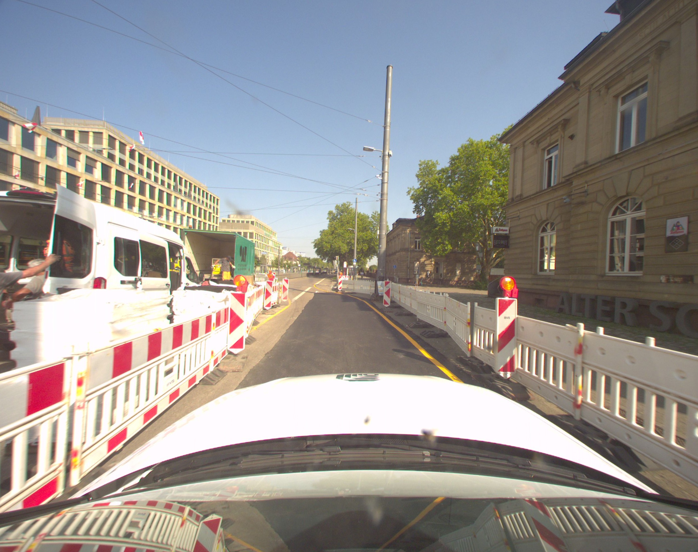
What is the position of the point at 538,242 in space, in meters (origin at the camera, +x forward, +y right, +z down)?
(14.03, 9.92, -1.70)

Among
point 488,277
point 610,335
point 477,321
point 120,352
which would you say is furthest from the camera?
point 488,277

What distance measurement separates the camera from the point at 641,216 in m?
8.88

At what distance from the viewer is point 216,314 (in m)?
4.62

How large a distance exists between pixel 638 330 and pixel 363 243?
53.1 m

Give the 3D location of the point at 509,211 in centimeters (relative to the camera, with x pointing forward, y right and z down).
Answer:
(1621, 966, -383)

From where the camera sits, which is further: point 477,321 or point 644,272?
point 644,272

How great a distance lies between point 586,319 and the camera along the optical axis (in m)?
9.67

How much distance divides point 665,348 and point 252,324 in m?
9.25

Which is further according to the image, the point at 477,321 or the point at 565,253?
the point at 565,253

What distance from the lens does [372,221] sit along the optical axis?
62.4 m

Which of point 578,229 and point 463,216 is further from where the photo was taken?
point 463,216

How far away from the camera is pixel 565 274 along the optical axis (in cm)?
1202

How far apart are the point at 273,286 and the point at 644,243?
42.4 ft

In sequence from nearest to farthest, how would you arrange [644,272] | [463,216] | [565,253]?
[644,272], [565,253], [463,216]

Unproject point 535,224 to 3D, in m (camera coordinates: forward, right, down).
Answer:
(13.97, 9.73, -2.62)

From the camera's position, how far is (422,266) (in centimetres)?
4370

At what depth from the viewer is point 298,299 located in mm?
15313

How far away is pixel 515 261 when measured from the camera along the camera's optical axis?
15.5 m

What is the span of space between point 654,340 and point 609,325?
1908mm

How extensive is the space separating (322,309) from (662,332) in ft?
35.7

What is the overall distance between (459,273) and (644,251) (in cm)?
3579

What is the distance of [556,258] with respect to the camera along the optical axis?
12486mm
